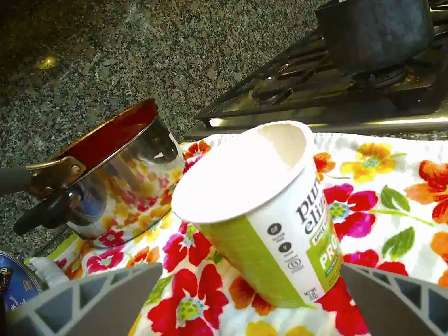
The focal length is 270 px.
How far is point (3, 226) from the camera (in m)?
0.438
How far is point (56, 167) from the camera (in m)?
0.251
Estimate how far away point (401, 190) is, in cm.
20.6
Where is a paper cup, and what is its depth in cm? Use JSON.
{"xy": [291, 243], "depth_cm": 13.6}
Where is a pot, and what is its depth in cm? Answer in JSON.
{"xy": [372, 32], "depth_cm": 30.4}
